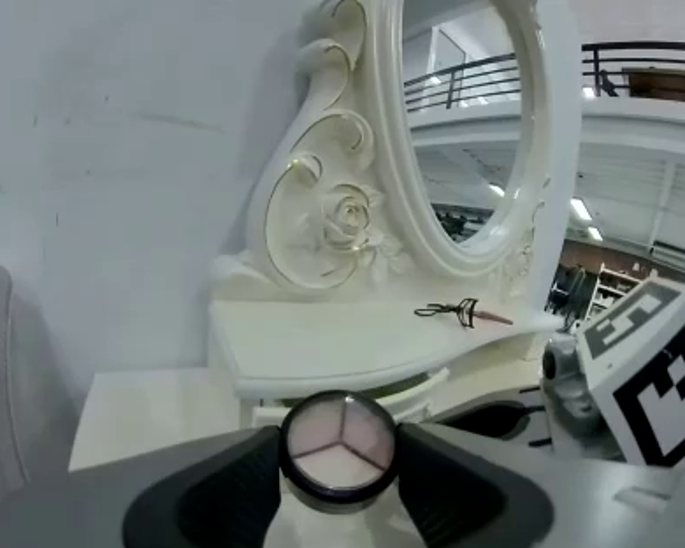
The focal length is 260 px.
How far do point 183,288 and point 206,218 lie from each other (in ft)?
0.246

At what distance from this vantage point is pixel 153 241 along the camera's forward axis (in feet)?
0.729

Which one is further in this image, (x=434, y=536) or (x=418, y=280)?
(x=418, y=280)

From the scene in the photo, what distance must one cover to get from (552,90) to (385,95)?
0.559 meters

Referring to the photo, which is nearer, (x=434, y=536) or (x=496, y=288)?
(x=434, y=536)

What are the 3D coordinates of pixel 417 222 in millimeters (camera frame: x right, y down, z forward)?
(94, -66, 327)

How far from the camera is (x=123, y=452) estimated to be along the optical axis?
137 mm

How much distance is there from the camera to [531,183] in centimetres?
52.3

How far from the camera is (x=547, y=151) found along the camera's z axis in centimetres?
51.3

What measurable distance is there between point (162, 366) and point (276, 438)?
23.1 centimetres

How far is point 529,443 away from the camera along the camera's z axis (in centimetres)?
10.2

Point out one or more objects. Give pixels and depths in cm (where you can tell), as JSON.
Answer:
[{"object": "ornate oval mirror", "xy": [462, 99]}, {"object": "round compact", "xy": [339, 450], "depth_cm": 9.9}]

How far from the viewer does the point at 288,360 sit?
0.525 feet

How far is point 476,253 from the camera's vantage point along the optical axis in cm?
43.7

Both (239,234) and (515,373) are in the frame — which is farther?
(515,373)

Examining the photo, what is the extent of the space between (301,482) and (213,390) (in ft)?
0.634

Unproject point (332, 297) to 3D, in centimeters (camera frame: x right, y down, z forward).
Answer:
(-1.1, 2.7, 29.9)

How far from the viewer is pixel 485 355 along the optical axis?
1.519ft
